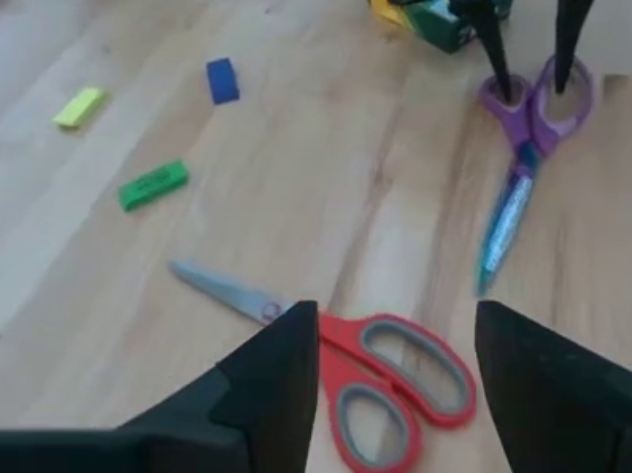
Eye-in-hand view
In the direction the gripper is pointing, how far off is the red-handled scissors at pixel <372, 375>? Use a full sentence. Along where the gripper points, the separation between its tips and the red-handled scissors at pixel <372, 375> is 124 mm.
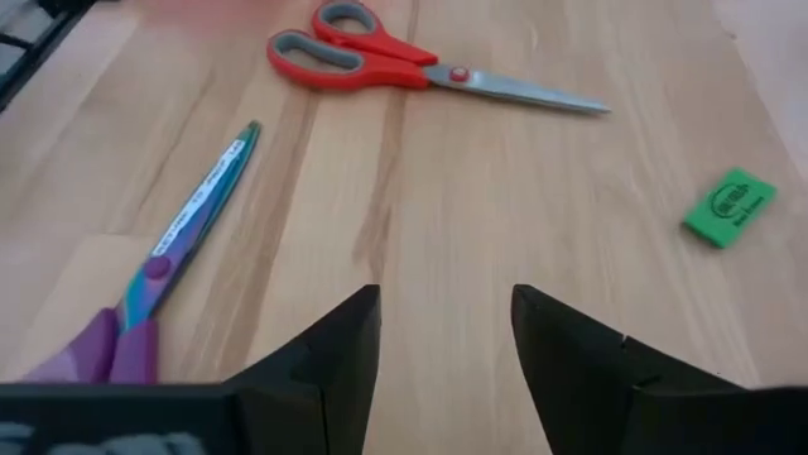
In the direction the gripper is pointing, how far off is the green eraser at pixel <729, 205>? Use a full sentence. Along where the gripper points, the separation between its tips and the green eraser at pixel <729, 205> is 70 mm.
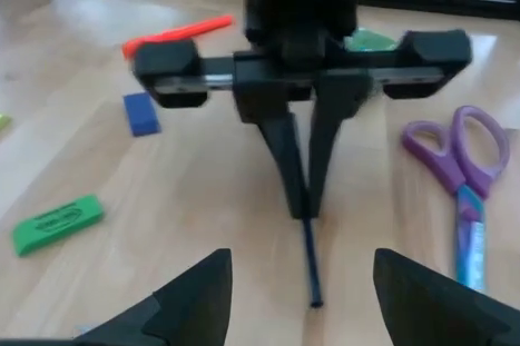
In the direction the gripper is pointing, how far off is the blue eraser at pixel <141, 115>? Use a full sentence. Along where the gripper points, the separation between its tips and the blue eraser at pixel <141, 115> is 188 mm.
